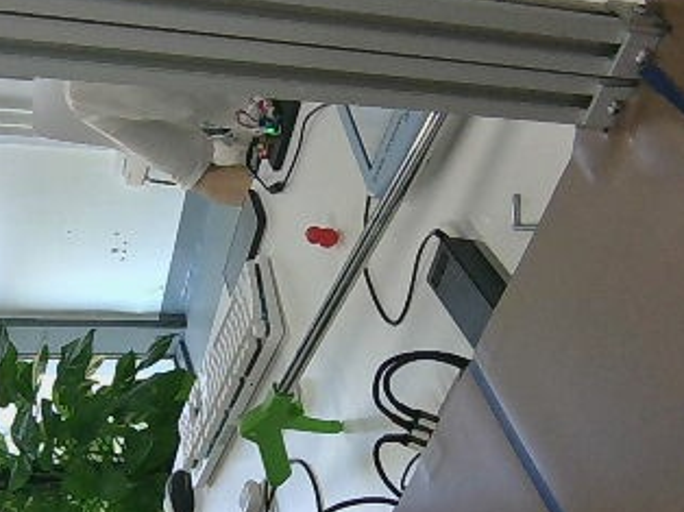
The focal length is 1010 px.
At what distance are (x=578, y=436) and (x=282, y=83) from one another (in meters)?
0.284

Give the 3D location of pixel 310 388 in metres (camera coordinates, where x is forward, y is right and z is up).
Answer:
(1.192, -0.037, -0.157)

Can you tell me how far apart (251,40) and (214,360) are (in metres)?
1.000

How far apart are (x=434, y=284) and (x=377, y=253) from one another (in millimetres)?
174

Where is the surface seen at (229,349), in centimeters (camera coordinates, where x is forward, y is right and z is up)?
(137.7, -15.3, -12.8)

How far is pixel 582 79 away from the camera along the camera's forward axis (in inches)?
22.51

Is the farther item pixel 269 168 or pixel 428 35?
pixel 269 168

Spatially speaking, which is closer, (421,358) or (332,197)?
(421,358)

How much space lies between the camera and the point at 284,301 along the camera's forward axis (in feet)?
4.207

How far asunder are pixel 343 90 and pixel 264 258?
2.688ft

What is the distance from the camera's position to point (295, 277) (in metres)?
1.247

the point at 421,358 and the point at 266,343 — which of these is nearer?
the point at 421,358

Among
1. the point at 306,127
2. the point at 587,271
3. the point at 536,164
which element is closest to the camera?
the point at 587,271

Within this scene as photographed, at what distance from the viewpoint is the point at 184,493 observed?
1.622 metres

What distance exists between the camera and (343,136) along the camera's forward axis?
1140 millimetres

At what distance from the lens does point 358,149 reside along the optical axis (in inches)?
40.72

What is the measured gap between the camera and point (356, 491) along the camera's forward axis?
42.63 inches

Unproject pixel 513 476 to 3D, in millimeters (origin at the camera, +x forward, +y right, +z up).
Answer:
(686, 114, -148)

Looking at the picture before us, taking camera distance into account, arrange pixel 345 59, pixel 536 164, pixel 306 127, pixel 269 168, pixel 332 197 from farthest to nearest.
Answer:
pixel 269 168
pixel 306 127
pixel 332 197
pixel 536 164
pixel 345 59

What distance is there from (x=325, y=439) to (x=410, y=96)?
0.679m

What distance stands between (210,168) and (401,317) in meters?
0.753

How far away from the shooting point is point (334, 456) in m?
1.121

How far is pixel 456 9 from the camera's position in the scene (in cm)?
52.5
